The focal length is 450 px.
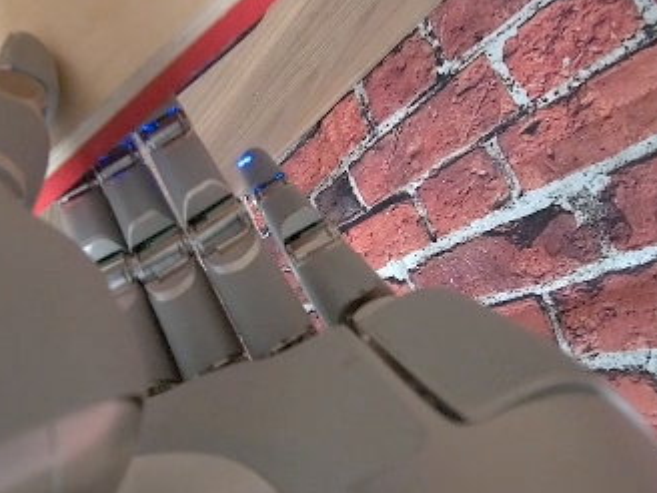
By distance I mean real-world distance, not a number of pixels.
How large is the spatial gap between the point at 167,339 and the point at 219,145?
42.9cm

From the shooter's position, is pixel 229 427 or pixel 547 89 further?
pixel 547 89

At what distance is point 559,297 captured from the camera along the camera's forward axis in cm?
46.6

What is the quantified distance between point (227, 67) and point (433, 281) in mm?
320

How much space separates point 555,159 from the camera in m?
0.440

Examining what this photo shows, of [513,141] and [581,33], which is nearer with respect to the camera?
[581,33]

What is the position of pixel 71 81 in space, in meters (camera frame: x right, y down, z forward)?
(-0.070, -0.042, 0.110)

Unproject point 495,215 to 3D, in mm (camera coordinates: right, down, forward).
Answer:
(155, -28, 487)

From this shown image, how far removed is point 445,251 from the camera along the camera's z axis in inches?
20.95

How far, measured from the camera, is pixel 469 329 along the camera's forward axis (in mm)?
77

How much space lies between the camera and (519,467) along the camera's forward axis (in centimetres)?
5.9

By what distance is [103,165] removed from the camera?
0.122 m

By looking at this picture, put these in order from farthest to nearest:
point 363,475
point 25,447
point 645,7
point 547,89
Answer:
1. point 547,89
2. point 645,7
3. point 363,475
4. point 25,447

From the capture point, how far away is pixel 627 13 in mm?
385

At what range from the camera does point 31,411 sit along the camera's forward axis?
3.9cm

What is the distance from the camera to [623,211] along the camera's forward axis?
41.5cm

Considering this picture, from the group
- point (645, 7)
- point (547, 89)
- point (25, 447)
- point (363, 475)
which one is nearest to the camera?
point (25, 447)

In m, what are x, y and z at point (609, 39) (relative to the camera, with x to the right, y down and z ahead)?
(0.202, -0.142, 0.395)

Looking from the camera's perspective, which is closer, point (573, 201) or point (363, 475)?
point (363, 475)

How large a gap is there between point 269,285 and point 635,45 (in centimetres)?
38.2

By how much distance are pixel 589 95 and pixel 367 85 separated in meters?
0.208

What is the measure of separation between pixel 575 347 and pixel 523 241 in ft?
0.316

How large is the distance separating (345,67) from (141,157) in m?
0.399
